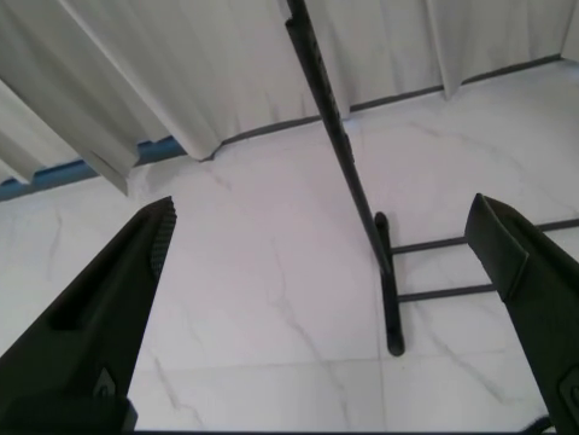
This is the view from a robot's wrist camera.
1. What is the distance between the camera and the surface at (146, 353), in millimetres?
1164 millimetres
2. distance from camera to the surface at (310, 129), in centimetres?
146.7 centimetres
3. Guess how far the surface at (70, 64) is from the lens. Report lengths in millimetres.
1344 millimetres
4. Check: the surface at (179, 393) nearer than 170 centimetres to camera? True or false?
True
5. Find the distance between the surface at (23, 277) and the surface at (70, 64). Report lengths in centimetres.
85.9 centimetres
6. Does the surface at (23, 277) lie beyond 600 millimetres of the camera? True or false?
True
